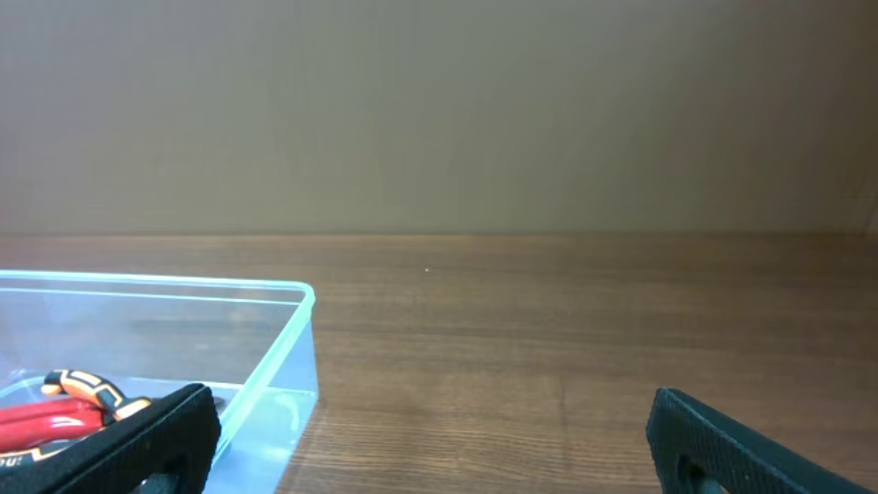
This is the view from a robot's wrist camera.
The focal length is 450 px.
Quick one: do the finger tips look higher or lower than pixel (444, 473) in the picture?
higher

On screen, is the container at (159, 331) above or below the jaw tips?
above

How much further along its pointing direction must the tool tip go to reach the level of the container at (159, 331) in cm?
22.4 cm

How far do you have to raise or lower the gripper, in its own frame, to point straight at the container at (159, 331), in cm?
14.2 cm down

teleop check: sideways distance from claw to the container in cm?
22.5 cm to the left

